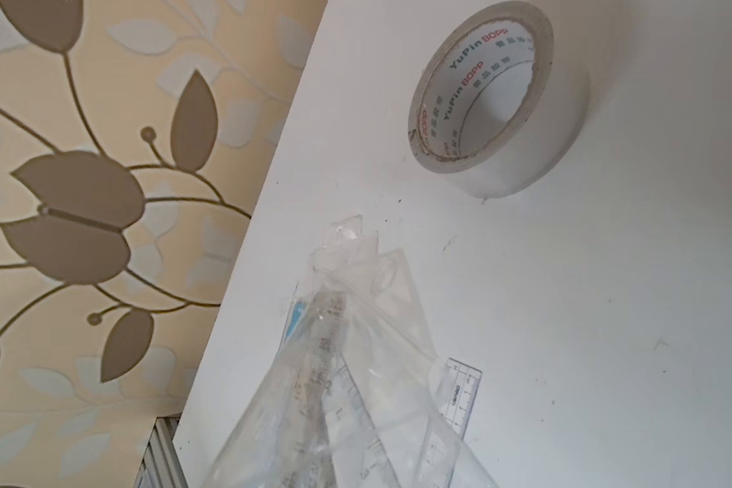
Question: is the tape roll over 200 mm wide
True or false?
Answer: False.

